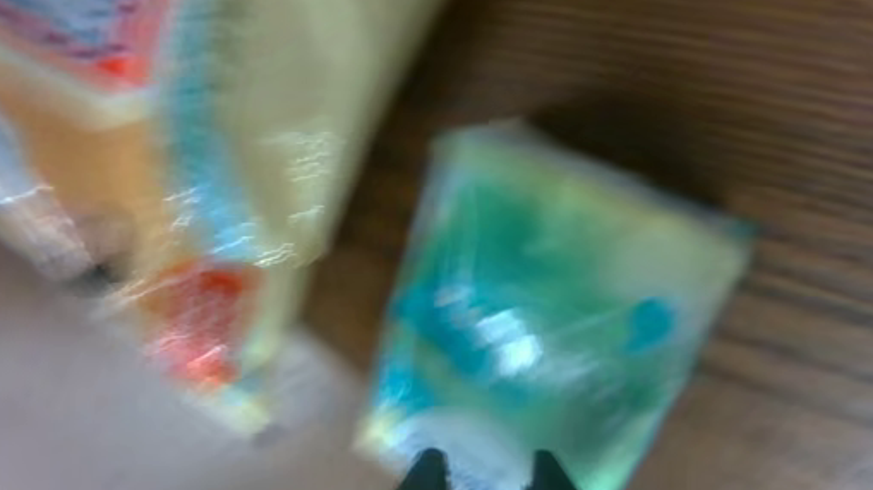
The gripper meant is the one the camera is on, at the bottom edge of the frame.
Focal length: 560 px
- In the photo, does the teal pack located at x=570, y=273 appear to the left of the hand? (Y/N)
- N
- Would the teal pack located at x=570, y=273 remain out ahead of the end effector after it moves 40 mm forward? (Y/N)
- N
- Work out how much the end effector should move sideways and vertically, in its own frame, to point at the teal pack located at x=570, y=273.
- right: 15 mm, up: 31 mm
